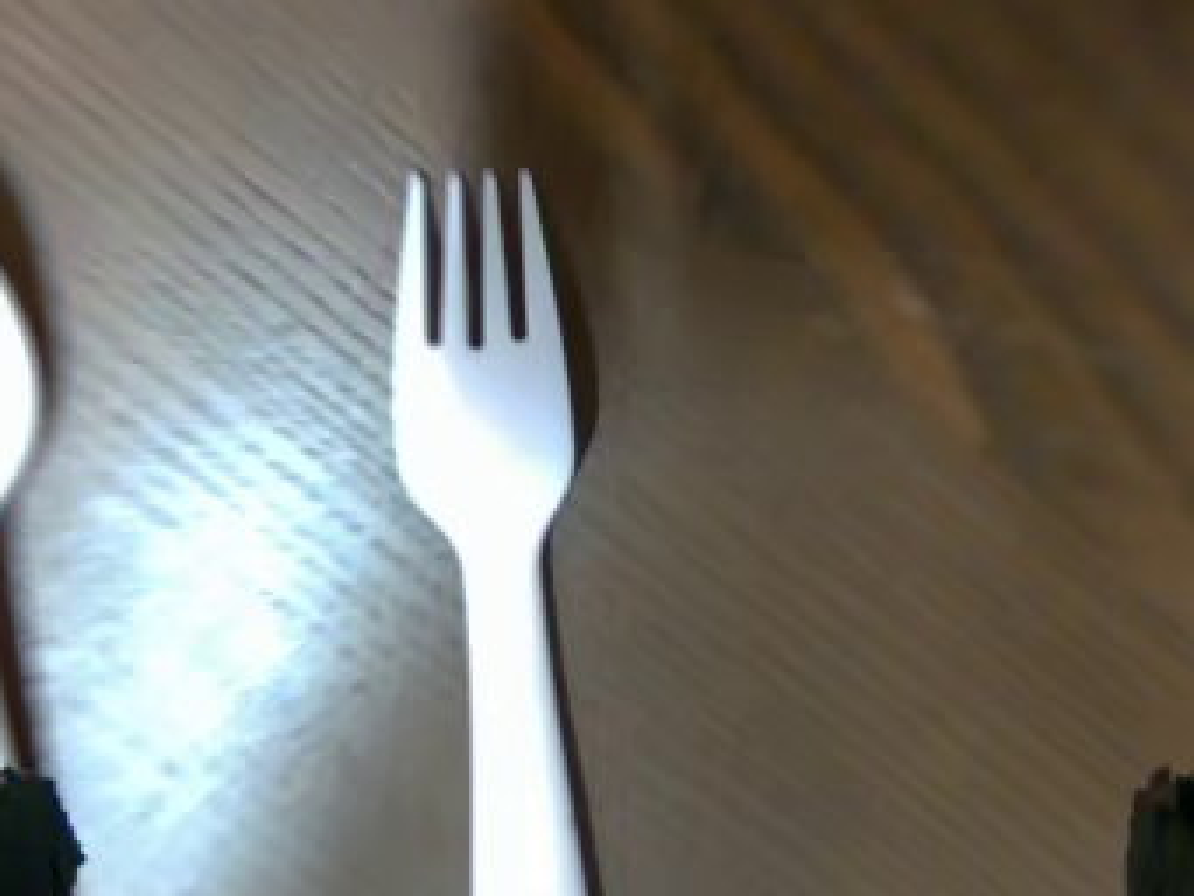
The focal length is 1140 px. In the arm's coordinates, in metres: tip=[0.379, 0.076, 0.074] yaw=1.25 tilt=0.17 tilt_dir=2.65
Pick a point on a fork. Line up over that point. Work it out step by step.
Fork: pixel (484, 400)
Spot straight below the gripper: (569, 500)
Gap right in the picture ≈ -0.013 m
Gap up in the picture ≈ 0.016 m
Picture right, in the arm's axes = (cos(yaw), sin(yaw)) = (cos(1.25), sin(1.25)) = (0.315, 0.949)
Picture up, in the arm's axes = (-sin(yaw), cos(yaw)) = (-0.949, 0.315)
Move = gap right × picture right + gap up × picture up = -0.013 × (0.315, 0.949) + 0.016 × (-0.949, 0.315) = (-0.019, -0.007) m
Target = tip + move = (0.379, 0.076) + (-0.019, -0.007) = (0.360, 0.069) m
Length of the move = √((-0.019)² + (-0.007)²) = 0.02025 m
Already lined up (within 0.02 m)? 0.02025 ≥ 0.02, so no
